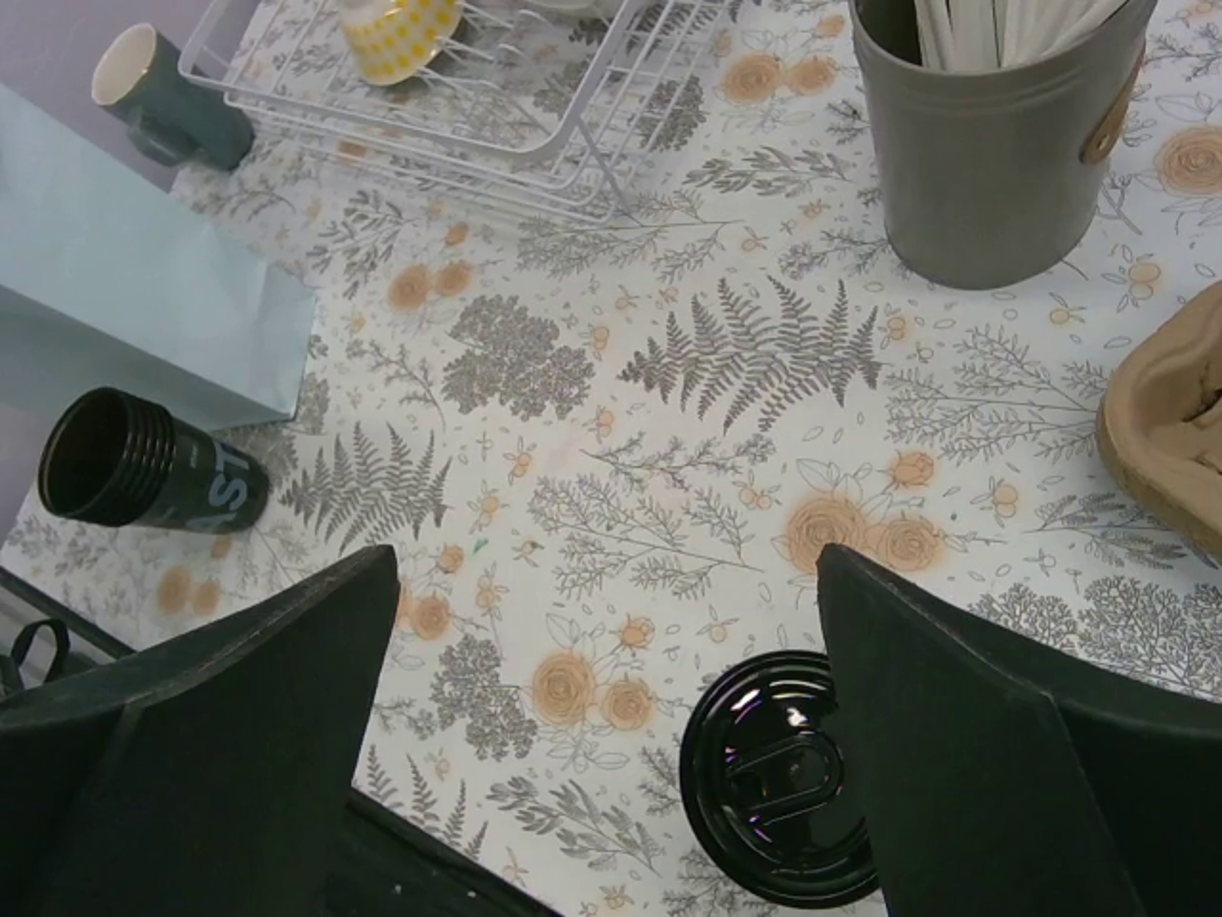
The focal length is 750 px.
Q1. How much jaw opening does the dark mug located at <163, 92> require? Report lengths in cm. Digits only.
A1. 7.6

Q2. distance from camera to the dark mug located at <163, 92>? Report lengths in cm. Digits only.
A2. 63.2

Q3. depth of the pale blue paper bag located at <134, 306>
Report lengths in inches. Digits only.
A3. 18.7

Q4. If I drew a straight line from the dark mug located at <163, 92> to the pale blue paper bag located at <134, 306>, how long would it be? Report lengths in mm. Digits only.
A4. 277

